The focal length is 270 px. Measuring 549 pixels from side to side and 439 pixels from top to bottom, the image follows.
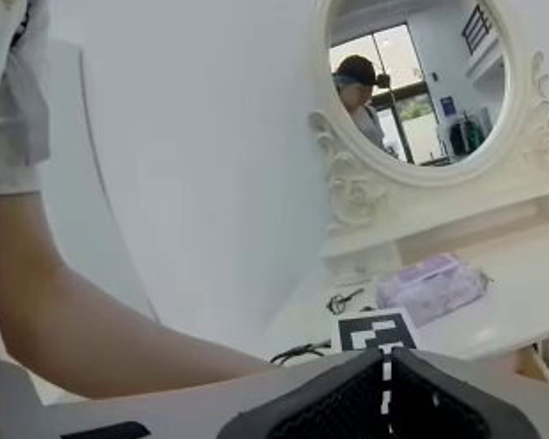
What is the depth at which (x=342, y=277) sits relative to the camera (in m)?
0.584

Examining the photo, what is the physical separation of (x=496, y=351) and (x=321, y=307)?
35.3 cm

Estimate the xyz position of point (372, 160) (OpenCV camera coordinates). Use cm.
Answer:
(22.5, -14.4, 59.6)

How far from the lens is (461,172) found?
51.8 centimetres

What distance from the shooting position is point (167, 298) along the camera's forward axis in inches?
39.51

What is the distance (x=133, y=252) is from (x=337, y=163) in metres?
0.822

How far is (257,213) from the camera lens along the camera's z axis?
0.787 m

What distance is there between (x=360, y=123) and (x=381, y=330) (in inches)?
21.88

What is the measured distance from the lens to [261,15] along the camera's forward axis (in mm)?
667

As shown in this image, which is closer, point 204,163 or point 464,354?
point 464,354

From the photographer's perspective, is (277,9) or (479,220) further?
(277,9)

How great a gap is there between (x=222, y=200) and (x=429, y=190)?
0.582 meters

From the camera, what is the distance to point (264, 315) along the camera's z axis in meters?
0.849

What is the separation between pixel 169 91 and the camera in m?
0.842

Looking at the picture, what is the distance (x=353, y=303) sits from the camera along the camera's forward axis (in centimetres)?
48.4

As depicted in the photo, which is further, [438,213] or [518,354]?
[438,213]

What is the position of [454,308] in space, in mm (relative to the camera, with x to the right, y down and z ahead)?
(250, 135, 314)

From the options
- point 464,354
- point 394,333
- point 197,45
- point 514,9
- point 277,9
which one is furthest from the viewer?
point 197,45

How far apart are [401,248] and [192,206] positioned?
2.097ft

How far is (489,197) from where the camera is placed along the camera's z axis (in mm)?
469

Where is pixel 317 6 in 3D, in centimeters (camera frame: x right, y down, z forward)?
(6.7, -53.7, 57.7)

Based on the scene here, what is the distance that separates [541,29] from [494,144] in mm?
352

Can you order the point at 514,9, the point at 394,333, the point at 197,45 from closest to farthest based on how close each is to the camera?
the point at 394,333, the point at 514,9, the point at 197,45
